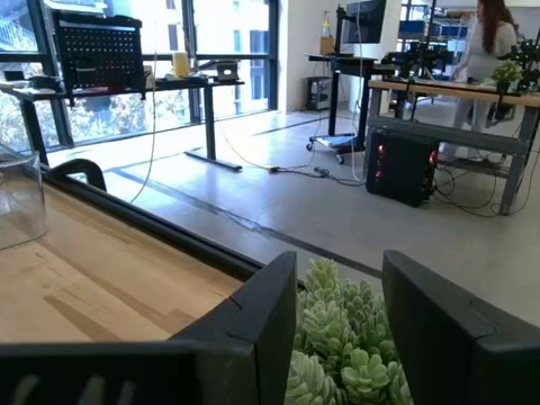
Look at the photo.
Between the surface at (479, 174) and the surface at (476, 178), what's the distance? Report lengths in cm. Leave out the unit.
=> 12.6
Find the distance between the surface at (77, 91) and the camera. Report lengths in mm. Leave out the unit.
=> 2140
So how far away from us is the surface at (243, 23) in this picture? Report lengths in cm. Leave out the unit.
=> 482.1
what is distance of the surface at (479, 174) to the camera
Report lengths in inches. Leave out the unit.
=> 130.9
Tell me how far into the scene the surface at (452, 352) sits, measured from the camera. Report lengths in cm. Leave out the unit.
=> 6.1
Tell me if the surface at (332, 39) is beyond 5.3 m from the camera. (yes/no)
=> no
